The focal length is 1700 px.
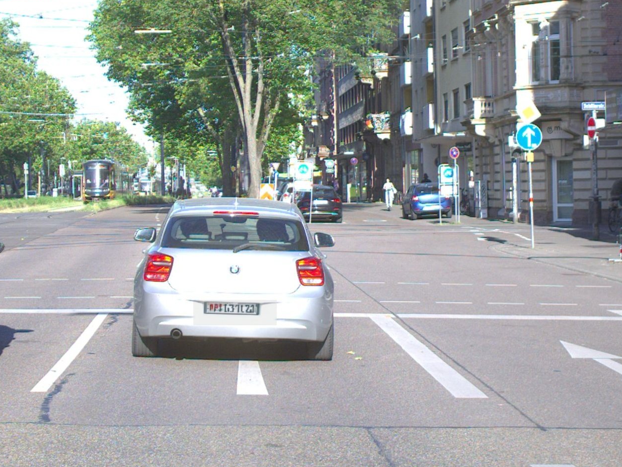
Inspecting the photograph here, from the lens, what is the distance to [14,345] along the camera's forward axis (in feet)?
52.5

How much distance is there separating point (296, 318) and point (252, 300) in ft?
1.36

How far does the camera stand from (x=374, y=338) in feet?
57.5

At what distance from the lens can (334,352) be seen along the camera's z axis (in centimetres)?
1491

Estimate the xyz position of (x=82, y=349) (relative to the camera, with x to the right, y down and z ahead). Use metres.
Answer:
(-2.11, 1.07, 15.67)

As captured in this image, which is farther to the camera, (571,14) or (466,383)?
(571,14)

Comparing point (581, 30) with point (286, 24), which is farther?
point (286, 24)

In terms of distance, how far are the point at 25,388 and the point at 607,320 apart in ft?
31.0

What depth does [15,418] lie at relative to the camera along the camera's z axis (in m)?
11.3

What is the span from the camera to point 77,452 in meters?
9.84

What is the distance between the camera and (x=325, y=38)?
73.2 m

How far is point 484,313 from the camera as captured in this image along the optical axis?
21.1m

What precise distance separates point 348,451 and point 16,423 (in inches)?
88.0

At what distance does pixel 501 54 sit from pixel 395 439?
197ft

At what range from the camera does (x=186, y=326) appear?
47.1ft

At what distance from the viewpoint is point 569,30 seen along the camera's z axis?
2321 inches

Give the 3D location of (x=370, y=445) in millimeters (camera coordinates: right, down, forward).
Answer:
(365, 1284, 10434)

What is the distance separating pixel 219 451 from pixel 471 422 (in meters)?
2.24

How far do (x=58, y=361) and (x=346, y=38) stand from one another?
60.2 m

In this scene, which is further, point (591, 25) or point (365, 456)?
point (591, 25)

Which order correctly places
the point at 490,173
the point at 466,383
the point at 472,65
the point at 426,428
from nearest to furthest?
the point at 426,428
the point at 466,383
the point at 490,173
the point at 472,65

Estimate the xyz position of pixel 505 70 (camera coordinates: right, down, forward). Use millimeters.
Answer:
(7879, -6560, 69250)

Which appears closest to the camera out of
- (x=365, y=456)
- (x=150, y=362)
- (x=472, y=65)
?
(x=365, y=456)
